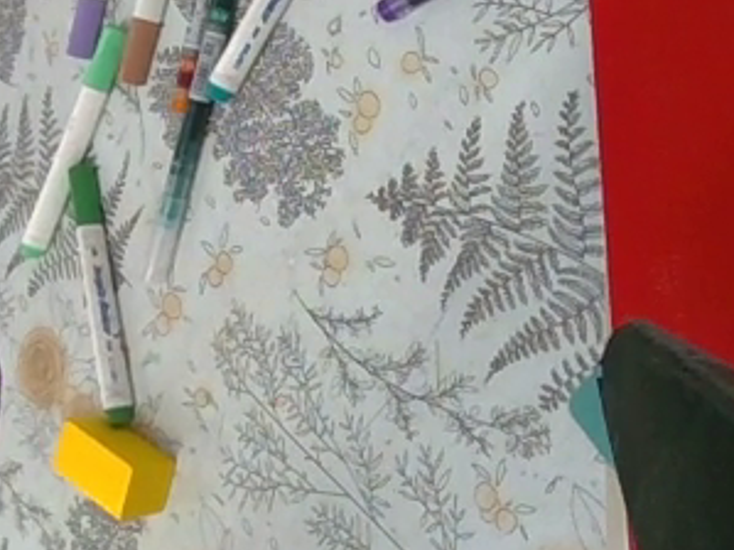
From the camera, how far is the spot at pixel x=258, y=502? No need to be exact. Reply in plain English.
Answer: Estimated at 43 cm.
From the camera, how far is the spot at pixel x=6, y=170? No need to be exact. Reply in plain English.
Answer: Estimated at 54 cm.
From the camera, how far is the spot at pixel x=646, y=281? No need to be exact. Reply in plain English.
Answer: Estimated at 32 cm.
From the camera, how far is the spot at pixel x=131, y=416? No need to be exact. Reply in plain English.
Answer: Estimated at 48 cm.
